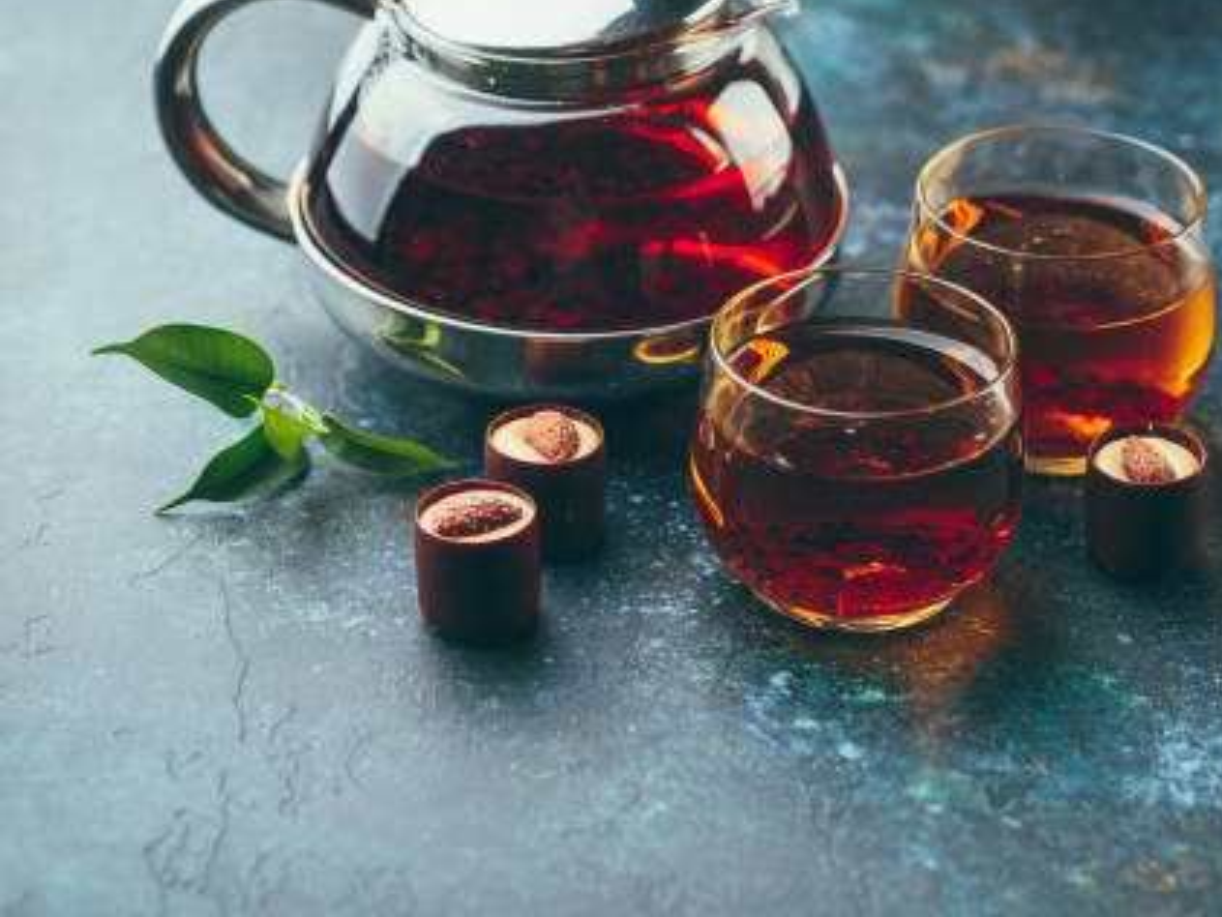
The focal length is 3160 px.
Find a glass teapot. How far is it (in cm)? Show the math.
Location: (532, 146)
Edges: (161, 117), (840, 175)
Size in pixels = √((840 - 161)² + (175 - 117)²) = 681 px
Physical size ≈ 17.9 cm
Distance = focal length × physical size / size in pixels = 3160 × 17.9 / 681 = 83.1 cm
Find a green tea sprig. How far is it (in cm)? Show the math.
Location: (274, 407)
Edges: (100, 346), (448, 468)
Size in pixels = √((448 - 100)² + (468 - 346)²) = 369 px
Physical size ≈ 9.8 cm
Distance = focal length × physical size / size in pixels = 3160 × 9.8 / 369 = 83.9 cm
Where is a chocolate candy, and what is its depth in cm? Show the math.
Location: (477, 561)
Edges: (468, 483), (489, 639)
Size in pixels = √((489 - 468)² + (639 - 483)²) = 157 px
Physical size ≈ 3.9 cm
Distance = focal length × physical size / size in pixels = 3160 × 3.9 / 157 = 78.5 cm
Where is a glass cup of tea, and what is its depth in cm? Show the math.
Location: (857, 445)
Edges: (857, 628), (860, 268)
Size in pixels = √((860 - 857)² + (628 - 268)²) = 360 px
Physical size ≈ 8.8 cm
Distance = focal length × physical size / size in pixels = 3160 × 8.8 / 360 = 77.2 cm
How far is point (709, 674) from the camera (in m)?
0.783
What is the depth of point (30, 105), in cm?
100.8
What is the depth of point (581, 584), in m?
0.812
